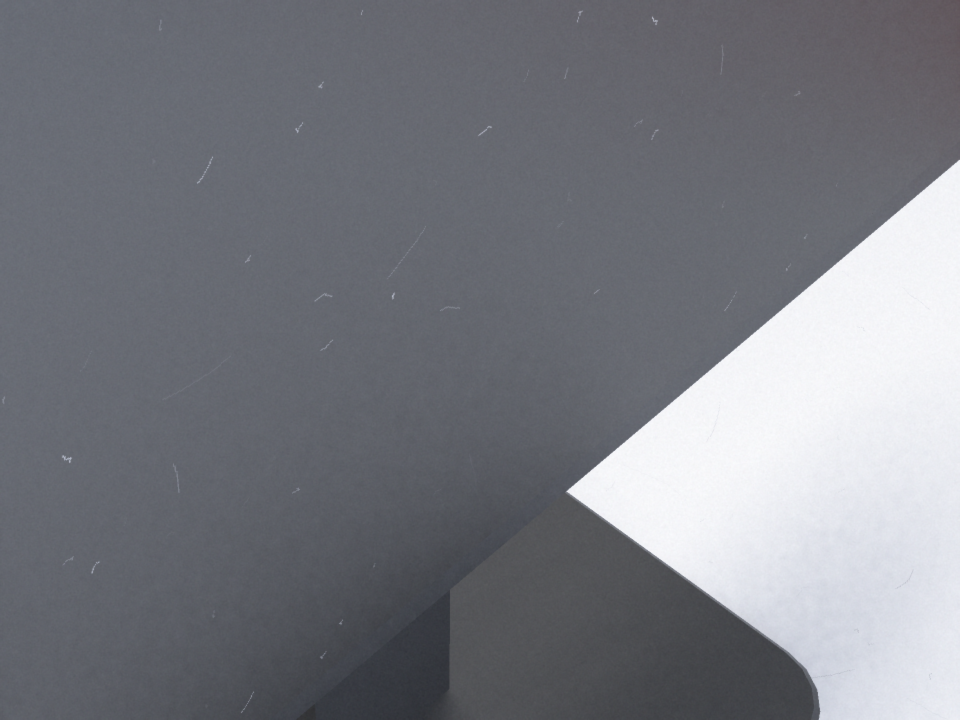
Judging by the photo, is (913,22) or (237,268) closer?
(237,268)

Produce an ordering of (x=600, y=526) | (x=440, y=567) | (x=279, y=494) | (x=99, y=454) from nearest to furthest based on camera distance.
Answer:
(x=99, y=454) < (x=279, y=494) < (x=440, y=567) < (x=600, y=526)

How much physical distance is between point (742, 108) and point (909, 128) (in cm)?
11.2

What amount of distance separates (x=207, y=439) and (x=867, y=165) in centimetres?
28.5

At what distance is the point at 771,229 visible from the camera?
882mm

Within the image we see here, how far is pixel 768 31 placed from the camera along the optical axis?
0.811m

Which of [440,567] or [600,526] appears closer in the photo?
[440,567]

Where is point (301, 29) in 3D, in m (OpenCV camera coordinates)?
(-0.038, -0.070, 0.642)

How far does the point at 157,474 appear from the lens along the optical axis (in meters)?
0.695

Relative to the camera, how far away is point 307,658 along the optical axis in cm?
80.4

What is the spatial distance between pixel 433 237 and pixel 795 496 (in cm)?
27.6

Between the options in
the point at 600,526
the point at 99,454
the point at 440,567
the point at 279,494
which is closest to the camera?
the point at 99,454

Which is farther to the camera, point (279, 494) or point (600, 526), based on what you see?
point (600, 526)

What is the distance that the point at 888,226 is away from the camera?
3.457ft

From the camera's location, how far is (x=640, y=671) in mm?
915

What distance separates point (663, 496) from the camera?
38.30 inches

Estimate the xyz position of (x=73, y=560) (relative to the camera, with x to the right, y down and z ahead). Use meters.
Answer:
(-0.093, 0.046, 0.688)

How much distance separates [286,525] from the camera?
29.74 inches

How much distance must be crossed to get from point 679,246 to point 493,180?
114mm

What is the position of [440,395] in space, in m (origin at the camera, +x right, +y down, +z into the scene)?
(-0.010, 0.009, 0.781)

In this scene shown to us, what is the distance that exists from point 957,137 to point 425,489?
0.246 metres

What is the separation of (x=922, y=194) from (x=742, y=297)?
193mm

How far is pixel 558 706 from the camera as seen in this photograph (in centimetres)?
90.6
